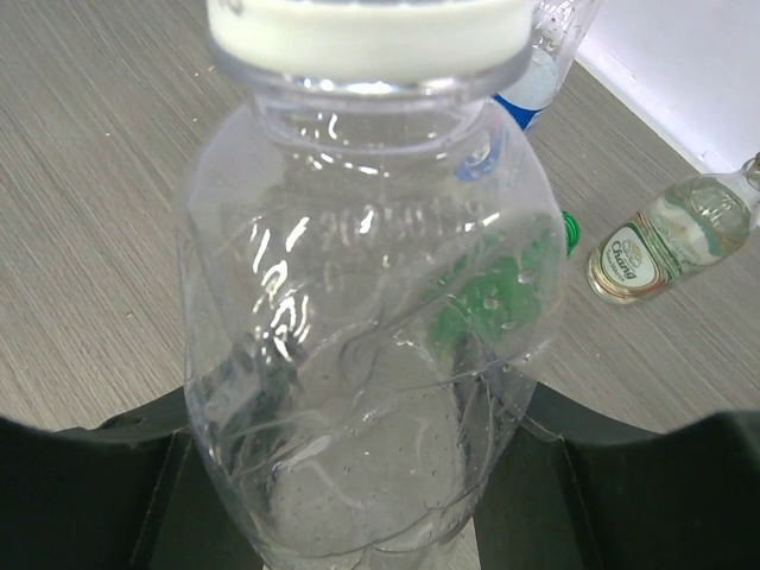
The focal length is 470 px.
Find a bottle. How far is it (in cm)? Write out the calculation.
Position in the image: (701, 220)
Endpoints: (661, 194), (702, 269)
Size in pixels = √((702 - 661)² + (269 - 194)²) = 85 px
True size ≈ 6.1 cm
Distance = focal length · true size / size in pixels = 470 · 6.1 / 85 = 33.7 cm
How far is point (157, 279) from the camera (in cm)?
35.2
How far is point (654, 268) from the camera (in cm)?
35.0
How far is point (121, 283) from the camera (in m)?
0.346
